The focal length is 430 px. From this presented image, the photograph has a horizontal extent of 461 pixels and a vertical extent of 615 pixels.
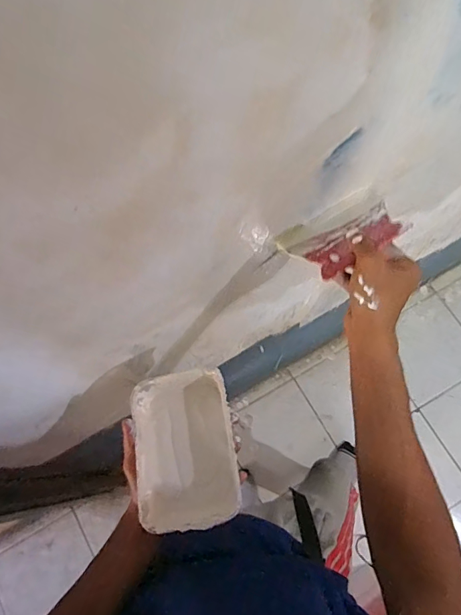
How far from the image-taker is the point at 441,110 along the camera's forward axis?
460 millimetres

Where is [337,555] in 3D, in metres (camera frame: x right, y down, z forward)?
(0.164, 0.381, 0.634)

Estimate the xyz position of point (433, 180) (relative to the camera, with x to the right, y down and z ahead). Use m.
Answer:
(0.309, -0.192, 0.648)

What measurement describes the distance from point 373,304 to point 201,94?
233mm

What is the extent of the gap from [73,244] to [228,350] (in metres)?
0.554

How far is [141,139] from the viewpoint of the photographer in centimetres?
27.5

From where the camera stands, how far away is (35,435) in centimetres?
65.2

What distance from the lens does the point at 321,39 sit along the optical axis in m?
0.288

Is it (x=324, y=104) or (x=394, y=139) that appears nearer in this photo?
(x=324, y=104)

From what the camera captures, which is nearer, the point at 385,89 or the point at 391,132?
the point at 385,89

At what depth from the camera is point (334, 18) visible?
27.9 cm

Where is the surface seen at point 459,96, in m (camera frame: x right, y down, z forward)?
(0.244, -0.223, 0.455)

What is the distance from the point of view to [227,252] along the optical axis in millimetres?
474

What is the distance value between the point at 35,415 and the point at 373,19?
0.575 meters

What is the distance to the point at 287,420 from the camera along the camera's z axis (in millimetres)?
1472

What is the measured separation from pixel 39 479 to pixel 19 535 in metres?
0.784

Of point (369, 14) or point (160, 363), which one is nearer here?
point (369, 14)

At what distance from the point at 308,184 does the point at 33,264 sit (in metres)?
0.270

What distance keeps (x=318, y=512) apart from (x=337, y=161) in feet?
1.860

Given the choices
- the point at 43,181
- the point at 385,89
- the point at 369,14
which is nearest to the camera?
the point at 43,181

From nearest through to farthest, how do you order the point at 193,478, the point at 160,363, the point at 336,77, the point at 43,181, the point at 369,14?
the point at 43,181
the point at 369,14
the point at 336,77
the point at 193,478
the point at 160,363

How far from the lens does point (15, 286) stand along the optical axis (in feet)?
1.076

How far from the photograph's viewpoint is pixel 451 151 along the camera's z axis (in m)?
0.579
